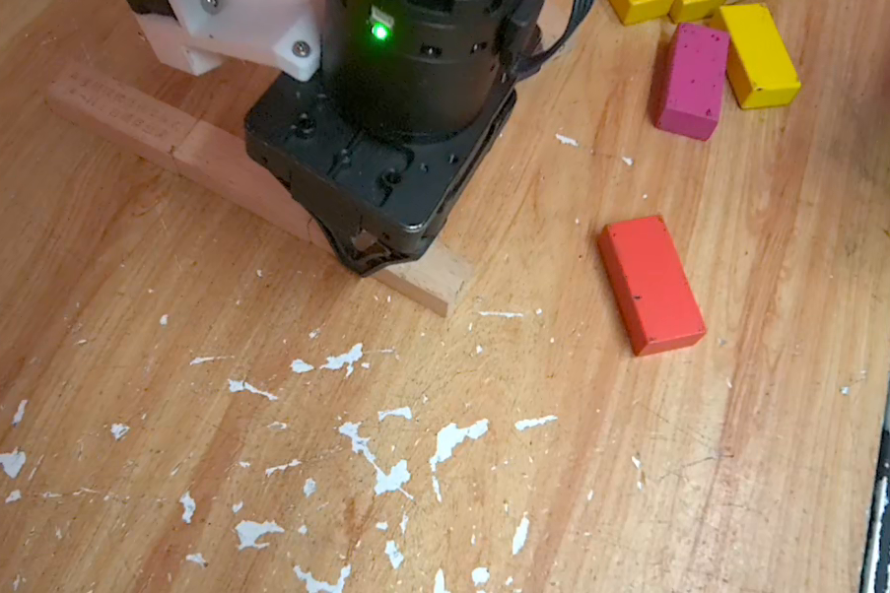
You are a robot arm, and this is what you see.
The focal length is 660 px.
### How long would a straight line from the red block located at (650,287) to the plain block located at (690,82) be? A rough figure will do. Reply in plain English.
Looks like 122 mm.

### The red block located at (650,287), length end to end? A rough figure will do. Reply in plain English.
Looks like 62 mm.

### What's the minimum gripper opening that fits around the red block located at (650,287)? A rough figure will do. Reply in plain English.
About 33 mm across.

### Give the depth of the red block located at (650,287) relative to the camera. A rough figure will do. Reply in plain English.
It's roughly 309 mm from the lens.

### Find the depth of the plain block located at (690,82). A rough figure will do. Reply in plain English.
Looks like 354 mm.

